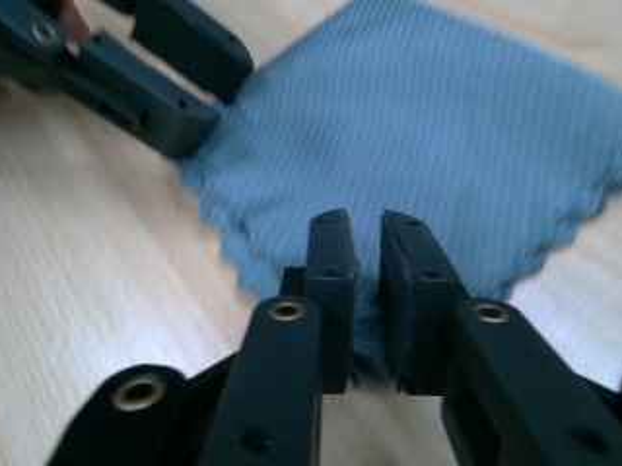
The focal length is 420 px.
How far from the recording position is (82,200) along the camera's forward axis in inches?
6.11

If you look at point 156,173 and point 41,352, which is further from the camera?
point 156,173

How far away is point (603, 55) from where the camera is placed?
15.4cm

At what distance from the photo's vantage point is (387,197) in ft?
0.417

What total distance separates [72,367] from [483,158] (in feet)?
0.462

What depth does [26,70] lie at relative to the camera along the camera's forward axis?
0.370ft

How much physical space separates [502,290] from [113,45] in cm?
13.0

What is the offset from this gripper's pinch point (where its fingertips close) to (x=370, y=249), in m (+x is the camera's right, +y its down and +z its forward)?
(0.003, -0.004, 0.005)

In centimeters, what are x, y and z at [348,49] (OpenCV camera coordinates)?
(1.5, -7.0, 16.0)

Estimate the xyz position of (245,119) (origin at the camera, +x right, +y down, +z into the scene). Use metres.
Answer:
(-0.024, -0.042, 0.157)

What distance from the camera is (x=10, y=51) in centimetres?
11.0

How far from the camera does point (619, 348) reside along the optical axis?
0.104 metres

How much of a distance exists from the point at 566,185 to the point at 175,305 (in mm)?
126

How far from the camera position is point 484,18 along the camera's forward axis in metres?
0.175

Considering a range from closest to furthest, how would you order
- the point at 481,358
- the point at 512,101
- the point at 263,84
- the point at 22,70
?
the point at 481,358
the point at 22,70
the point at 512,101
the point at 263,84

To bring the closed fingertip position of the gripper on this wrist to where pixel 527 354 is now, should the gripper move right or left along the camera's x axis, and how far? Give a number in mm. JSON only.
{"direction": "right", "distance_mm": 16}

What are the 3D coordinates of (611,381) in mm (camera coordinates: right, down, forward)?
(74, 37, 100)

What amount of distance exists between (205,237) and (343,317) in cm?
7.7

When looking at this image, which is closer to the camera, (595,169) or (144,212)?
(595,169)

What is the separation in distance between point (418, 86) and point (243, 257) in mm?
88

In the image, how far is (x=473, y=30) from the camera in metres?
0.152

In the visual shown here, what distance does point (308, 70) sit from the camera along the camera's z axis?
0.528 ft

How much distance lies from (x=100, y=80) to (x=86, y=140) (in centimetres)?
5.5

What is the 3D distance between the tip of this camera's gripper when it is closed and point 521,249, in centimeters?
4.8

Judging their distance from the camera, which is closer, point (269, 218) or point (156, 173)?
point (269, 218)

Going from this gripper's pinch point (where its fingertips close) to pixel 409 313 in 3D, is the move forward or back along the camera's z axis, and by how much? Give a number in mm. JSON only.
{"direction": "back", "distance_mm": 37}

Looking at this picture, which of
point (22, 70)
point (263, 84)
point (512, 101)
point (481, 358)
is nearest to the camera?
point (481, 358)
